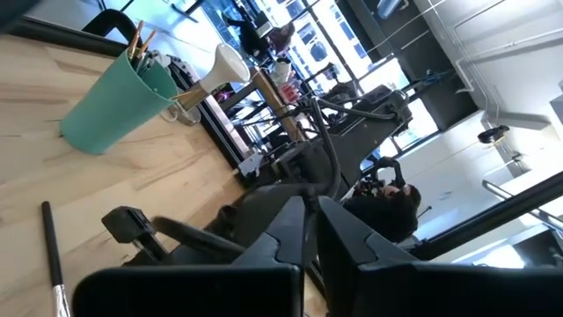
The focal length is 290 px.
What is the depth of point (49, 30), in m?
0.401
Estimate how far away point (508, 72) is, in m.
3.398
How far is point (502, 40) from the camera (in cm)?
324.1
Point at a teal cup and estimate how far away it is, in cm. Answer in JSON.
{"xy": [126, 98], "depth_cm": 31.3}
